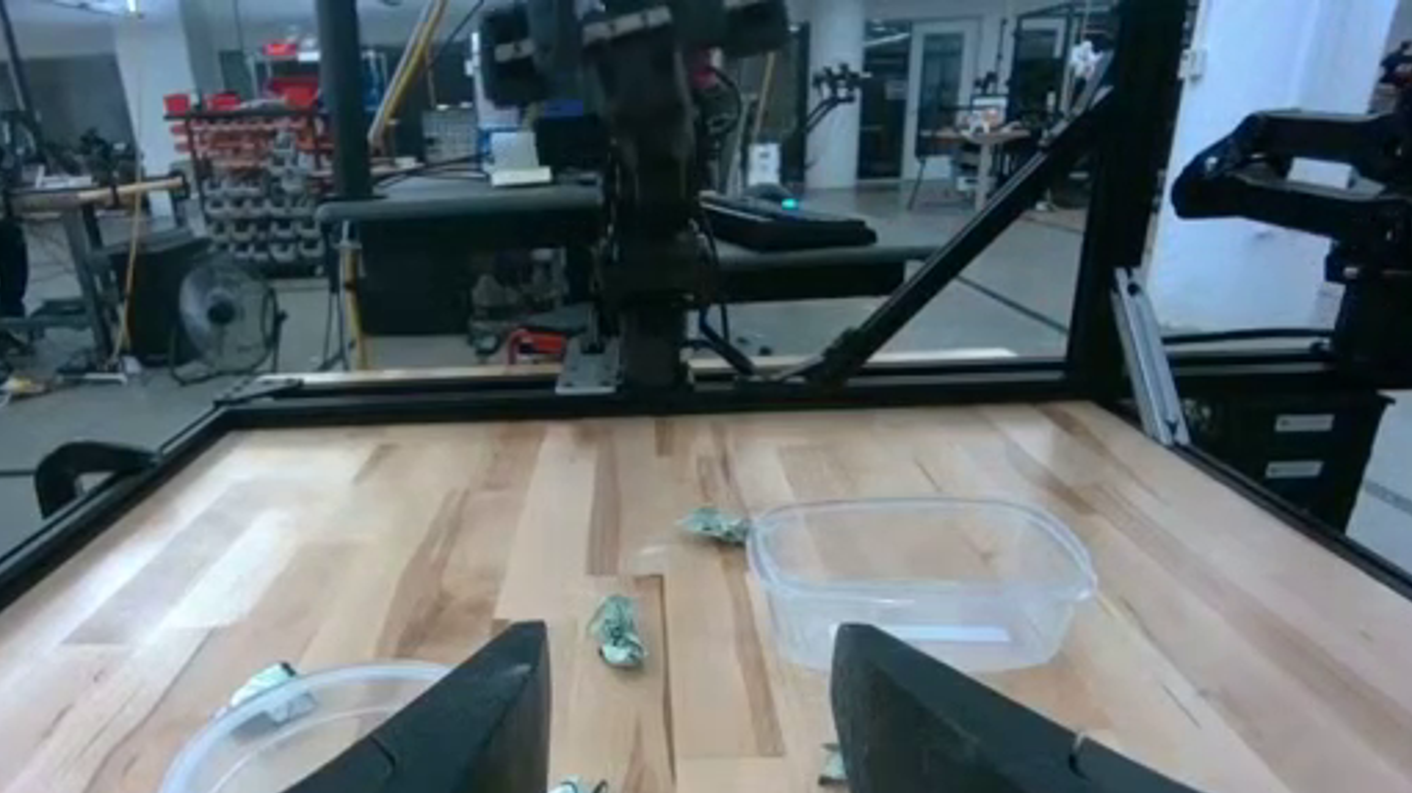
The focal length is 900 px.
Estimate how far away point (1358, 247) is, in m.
0.69
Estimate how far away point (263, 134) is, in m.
3.41
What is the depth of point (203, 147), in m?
3.42
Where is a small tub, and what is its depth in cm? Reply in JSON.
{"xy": [965, 576], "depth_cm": 46.4}
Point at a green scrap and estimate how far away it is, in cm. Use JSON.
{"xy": [614, 620], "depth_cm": 42.4}
